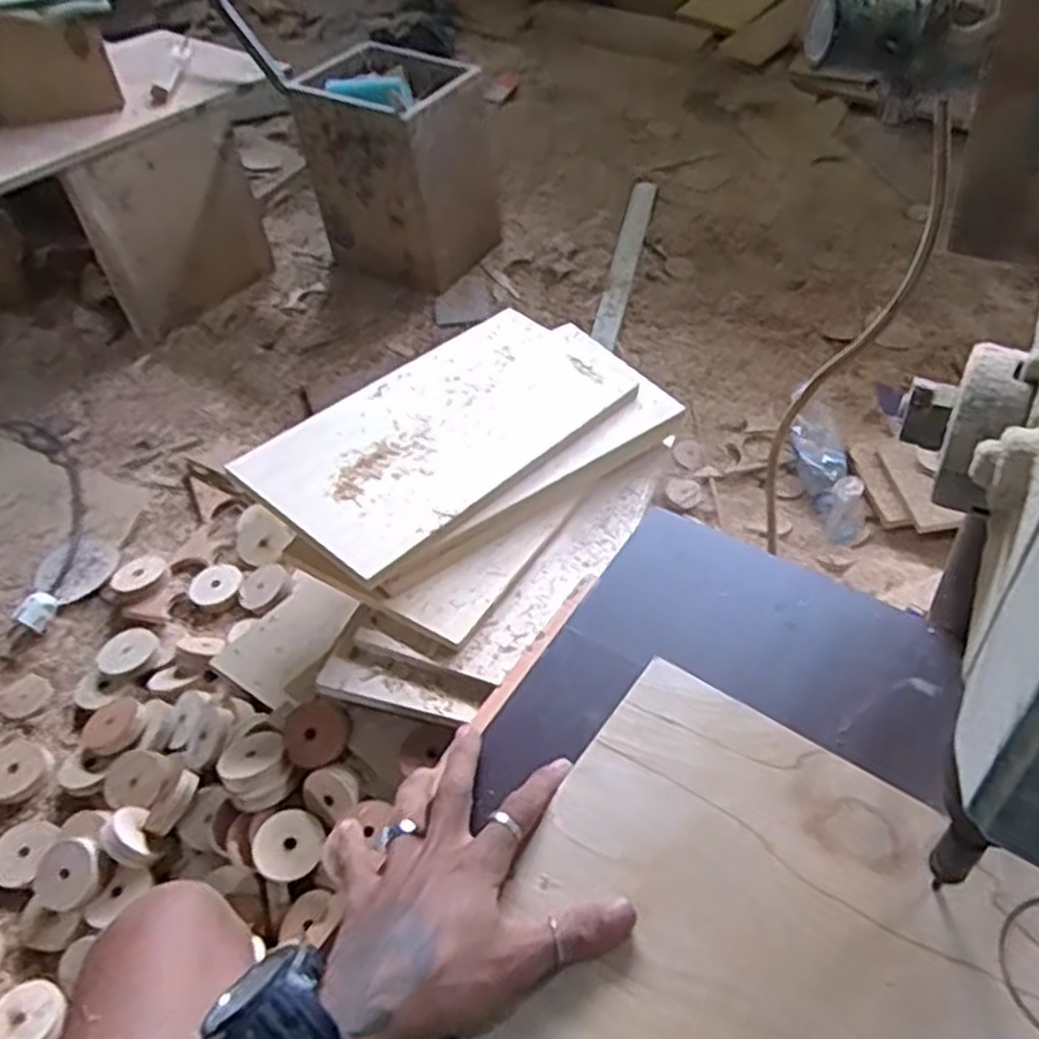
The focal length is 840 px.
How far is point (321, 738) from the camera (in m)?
0.812
